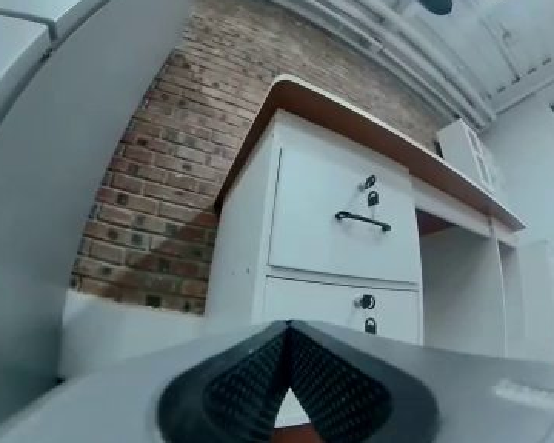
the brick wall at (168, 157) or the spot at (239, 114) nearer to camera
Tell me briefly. Going with the brick wall at (168, 157).
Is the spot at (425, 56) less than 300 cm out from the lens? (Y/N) Y
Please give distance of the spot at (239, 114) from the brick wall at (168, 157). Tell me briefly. Approximately 38.6 cm.
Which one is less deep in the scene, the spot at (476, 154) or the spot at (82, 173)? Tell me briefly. The spot at (82, 173) is closer.
